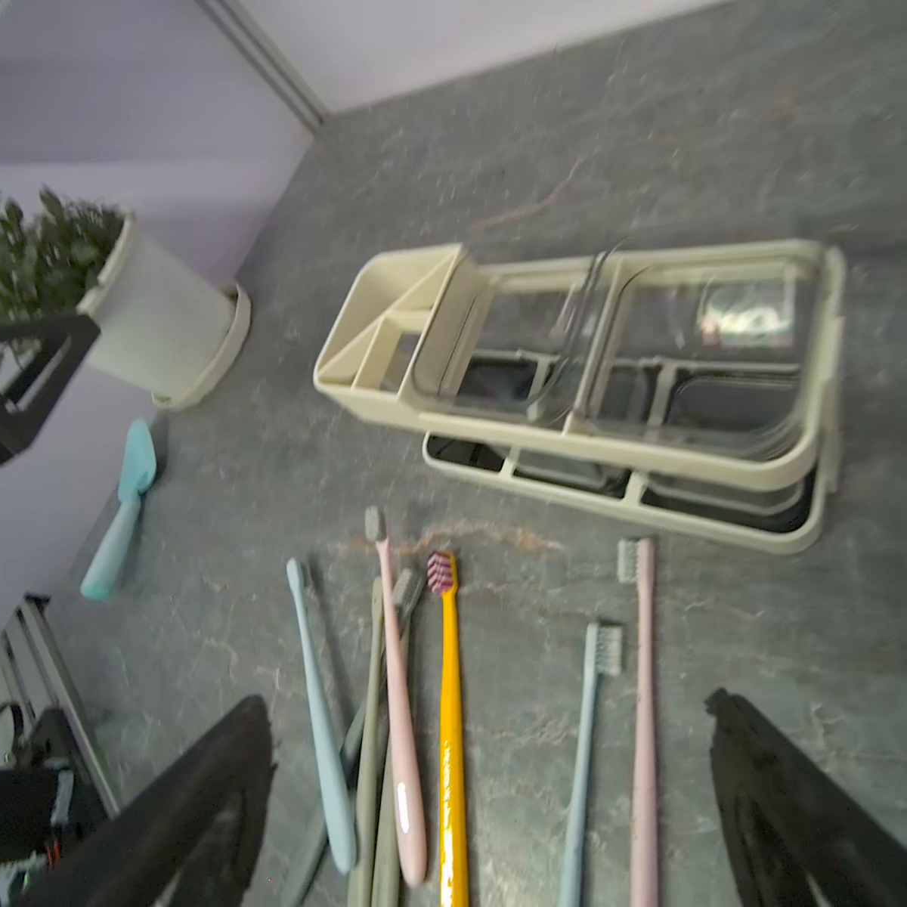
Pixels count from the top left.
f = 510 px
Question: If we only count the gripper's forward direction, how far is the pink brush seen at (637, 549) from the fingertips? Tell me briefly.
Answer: About 14.3 centimeters.

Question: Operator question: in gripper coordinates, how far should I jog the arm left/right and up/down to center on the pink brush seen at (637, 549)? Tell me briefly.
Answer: Move the gripper 7.3 centimeters right and 7.1 centimeters down.

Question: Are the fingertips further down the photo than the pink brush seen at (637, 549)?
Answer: Yes.

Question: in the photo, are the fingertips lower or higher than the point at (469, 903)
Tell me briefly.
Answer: The fingertips are higher in the photo.

